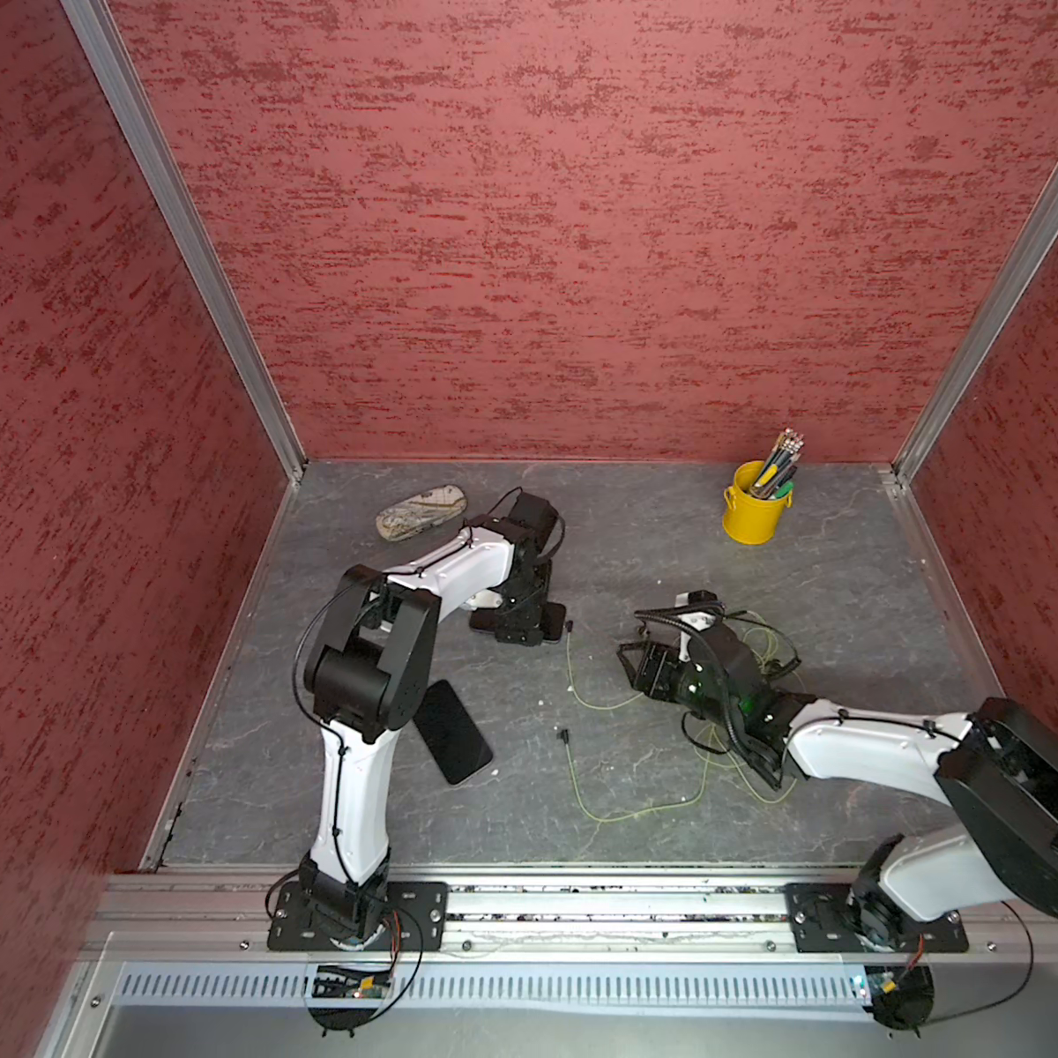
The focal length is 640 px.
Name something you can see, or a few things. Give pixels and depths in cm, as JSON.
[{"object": "purple-edged smartphone", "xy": [463, 749], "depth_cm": 91.3}, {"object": "pens in cup", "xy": [776, 478], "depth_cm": 104.7}, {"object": "yellow pen cup", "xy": [751, 519], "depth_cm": 109.5}]
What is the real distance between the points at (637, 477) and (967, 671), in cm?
63.4
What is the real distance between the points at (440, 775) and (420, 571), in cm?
38.7
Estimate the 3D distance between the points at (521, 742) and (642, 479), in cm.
55.0
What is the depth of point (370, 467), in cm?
123.4
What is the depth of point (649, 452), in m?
1.254
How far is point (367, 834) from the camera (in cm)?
63.6
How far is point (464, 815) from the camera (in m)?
0.835
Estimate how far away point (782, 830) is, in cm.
82.7
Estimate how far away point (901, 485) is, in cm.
127.1
